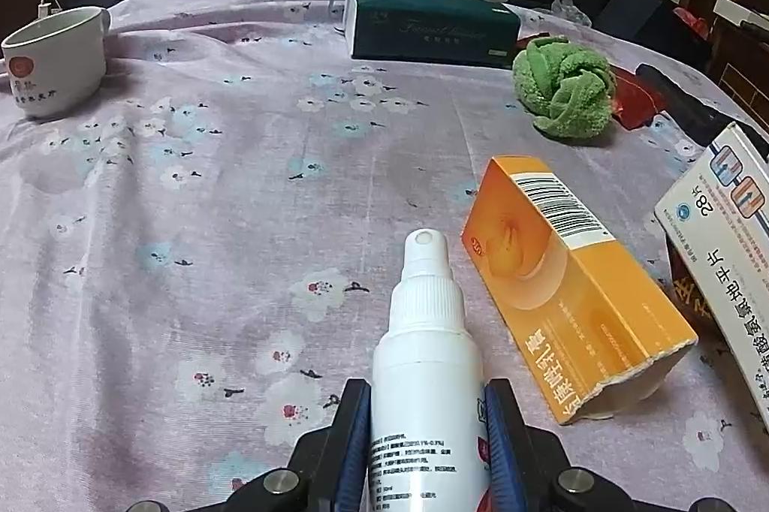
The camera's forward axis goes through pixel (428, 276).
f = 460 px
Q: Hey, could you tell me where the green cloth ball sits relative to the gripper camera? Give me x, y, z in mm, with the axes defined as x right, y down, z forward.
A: [91, -132, 288]
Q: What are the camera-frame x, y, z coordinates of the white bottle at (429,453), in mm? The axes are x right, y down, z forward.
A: [0, 40, 97]
